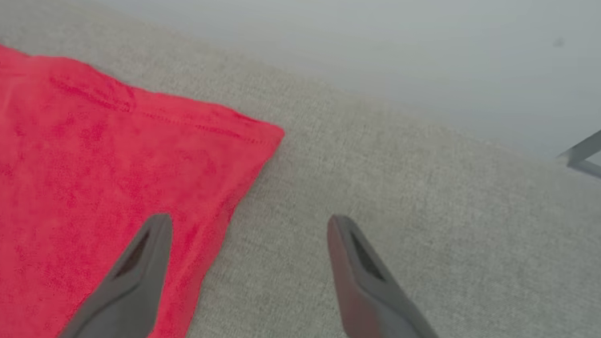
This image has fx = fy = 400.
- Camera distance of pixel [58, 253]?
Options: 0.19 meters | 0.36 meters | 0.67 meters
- 0.19 meters
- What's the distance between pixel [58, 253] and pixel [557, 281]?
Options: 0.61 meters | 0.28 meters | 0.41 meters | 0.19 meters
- 0.28 meters
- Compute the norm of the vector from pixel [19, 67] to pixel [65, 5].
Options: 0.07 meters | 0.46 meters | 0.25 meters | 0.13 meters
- 0.07 meters
